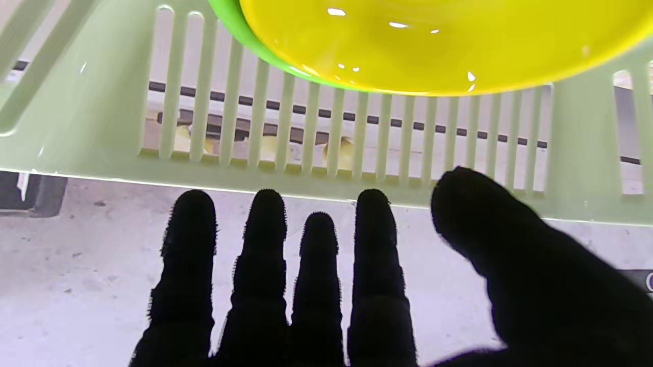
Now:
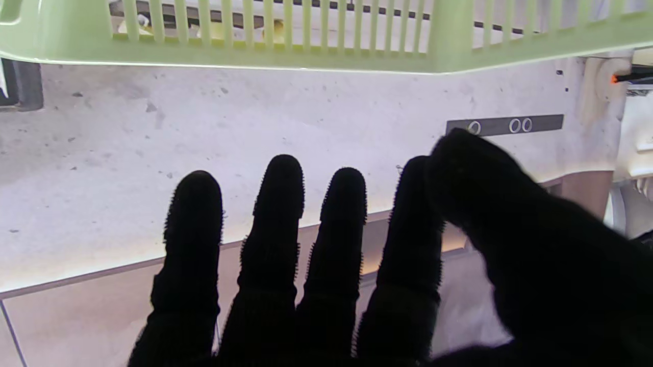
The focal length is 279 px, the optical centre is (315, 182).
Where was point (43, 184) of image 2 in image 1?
[26, 306]
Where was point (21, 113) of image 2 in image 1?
[31, 219]
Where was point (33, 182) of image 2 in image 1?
[16, 303]
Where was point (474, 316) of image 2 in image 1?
out of view
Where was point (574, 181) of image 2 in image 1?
out of view
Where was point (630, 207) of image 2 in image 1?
out of view
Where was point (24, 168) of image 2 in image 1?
[11, 285]
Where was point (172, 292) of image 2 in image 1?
on the gripper
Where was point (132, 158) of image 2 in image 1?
[140, 285]
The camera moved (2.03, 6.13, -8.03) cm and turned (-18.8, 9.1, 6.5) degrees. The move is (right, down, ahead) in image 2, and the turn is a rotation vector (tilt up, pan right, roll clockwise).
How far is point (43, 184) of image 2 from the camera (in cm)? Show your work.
Match in image 1: (26, 306)
Lens distortion: too large to triangulate
Estimated depth ≈ 30.7 cm
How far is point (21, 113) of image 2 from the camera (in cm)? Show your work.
Match in image 1: (31, 219)
Lens distortion: too large to triangulate
Estimated depth ≈ 28.3 cm
